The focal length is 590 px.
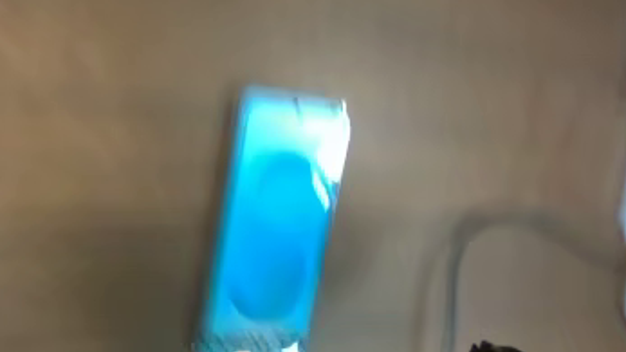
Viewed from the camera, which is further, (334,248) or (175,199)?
(334,248)

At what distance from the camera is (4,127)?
0.22 m

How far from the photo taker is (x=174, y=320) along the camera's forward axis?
292mm

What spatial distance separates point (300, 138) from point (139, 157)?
88 mm

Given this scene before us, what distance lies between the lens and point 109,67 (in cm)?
24.5

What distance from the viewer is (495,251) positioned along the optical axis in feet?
1.48

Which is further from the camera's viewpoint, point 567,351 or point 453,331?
point 567,351

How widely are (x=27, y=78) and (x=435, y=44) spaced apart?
242 millimetres

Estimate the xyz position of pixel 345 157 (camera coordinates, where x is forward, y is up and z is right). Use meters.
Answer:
(0.342, 0.010, 0.017)

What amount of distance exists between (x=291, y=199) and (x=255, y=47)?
0.268ft

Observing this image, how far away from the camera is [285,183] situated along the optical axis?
310 millimetres

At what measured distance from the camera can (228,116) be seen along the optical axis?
0.29 meters

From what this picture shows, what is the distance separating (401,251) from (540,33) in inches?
7.18

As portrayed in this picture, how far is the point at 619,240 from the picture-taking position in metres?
0.56

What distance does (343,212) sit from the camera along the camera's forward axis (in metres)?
0.35

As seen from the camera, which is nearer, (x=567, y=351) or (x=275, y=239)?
(x=275, y=239)

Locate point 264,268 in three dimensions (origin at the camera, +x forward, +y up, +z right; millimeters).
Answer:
(314, -49, -27)

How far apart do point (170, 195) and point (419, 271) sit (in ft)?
0.64

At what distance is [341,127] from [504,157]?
0.510ft

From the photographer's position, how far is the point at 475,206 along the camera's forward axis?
1.398ft

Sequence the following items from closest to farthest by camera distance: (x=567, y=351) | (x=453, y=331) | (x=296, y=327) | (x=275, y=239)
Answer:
(x=275, y=239) → (x=296, y=327) → (x=453, y=331) → (x=567, y=351)

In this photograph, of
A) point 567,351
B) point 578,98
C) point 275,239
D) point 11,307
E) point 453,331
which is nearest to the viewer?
point 11,307

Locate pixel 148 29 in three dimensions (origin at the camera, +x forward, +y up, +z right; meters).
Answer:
(0.253, 0.066, -0.073)
